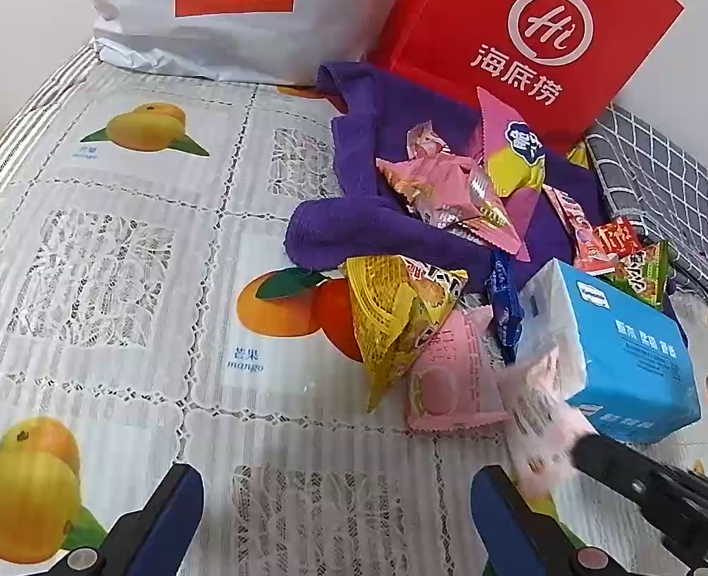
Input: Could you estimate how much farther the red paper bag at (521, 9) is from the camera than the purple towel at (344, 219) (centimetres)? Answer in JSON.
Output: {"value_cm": 7.5}
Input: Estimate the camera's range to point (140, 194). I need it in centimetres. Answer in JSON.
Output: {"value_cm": 22.9}
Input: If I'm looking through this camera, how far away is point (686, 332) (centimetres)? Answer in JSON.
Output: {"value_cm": 41.8}
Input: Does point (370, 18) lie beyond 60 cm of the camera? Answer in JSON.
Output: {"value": false}
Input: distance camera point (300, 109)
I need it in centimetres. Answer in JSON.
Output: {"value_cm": 33.8}
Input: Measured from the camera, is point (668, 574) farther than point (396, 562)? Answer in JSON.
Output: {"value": true}
